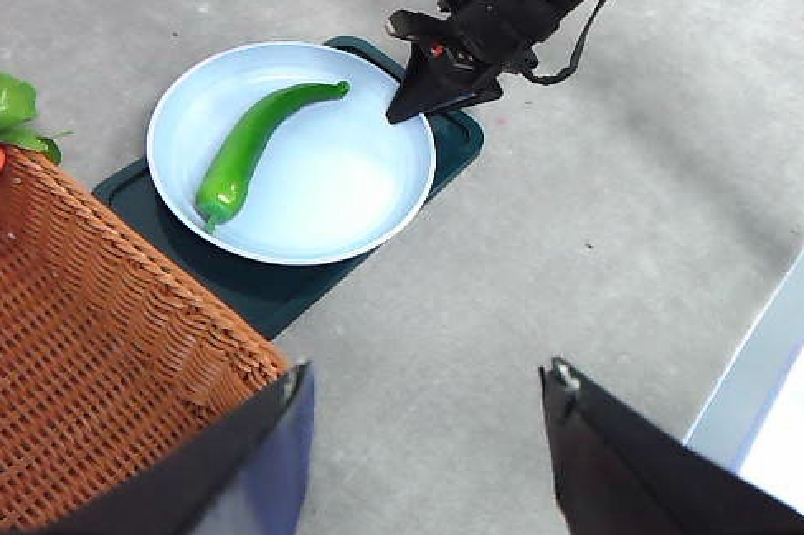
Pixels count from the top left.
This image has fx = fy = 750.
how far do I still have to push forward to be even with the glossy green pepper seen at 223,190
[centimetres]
35.9
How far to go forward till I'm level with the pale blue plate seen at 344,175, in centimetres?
42.4
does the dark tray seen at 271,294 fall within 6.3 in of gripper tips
no
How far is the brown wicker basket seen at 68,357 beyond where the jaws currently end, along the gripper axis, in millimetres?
264
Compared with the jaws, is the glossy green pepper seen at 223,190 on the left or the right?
left
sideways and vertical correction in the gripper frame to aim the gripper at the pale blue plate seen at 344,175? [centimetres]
6.6 left, 8.3 down
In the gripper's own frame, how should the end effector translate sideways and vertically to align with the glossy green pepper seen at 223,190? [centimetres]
13.8 left, 7.5 down
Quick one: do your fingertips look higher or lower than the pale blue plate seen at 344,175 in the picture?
lower
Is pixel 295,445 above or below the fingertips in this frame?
below
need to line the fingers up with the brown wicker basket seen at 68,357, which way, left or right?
left
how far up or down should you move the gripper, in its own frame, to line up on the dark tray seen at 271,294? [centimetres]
13.7 down
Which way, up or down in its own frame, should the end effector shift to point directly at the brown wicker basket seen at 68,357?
down
